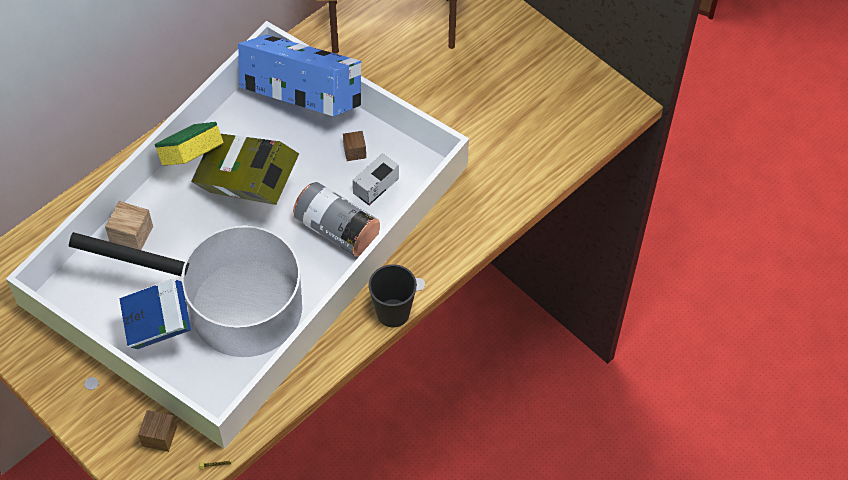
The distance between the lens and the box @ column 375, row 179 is 2.33m.
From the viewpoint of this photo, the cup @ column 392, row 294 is 2.25m away.
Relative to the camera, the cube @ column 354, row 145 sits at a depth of 2.37m.
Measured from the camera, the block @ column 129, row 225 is 2.27m away.
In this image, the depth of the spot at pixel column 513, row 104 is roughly 2.46m.
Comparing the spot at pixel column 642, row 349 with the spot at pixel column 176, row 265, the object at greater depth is the spot at pixel column 642, row 349.
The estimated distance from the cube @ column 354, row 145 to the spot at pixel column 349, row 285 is 0.26m.
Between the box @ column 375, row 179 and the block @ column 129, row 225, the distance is 0.38m.
